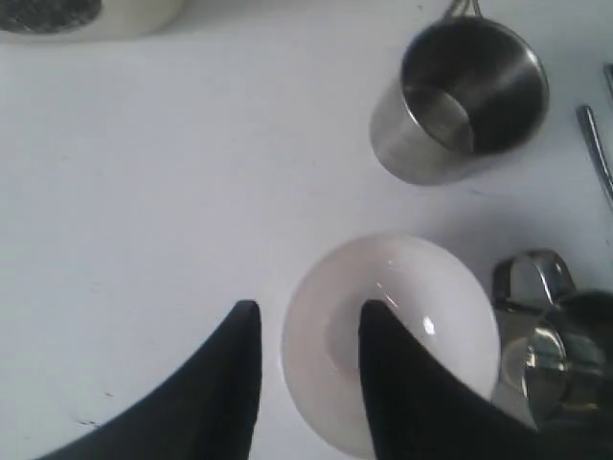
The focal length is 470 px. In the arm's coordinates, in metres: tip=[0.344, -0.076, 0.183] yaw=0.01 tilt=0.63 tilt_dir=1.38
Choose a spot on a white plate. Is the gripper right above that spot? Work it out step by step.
White plate: pixel (433, 292)
Where the gripper would land: (266, 333)
Gap right in the image ≈ 0.102 m
Gap up in the image ≈ 0.025 m
Image right, in the arm's axes = (cos(yaw), sin(yaw)) = (cos(0.01), sin(0.01)) = (1.000, 0.010)
Image up, in the arm's axes = (-sin(yaw), cos(yaw)) = (-0.010, 1.000)
Move = gap right * image right + gap up * image up = 0.102 * (1.000, 0.010) + 0.025 * (-0.010, 1.000) = (0.102, 0.026) m
Target = tip + move = (0.344, -0.076) + (0.102, 0.026) = (0.446, -0.050) m
Length of the move = sqrt(0.102^2 + 0.026^2) = 0.105 m
Lined up (within 0.02 m)? 0.105 >= 0.02, so no
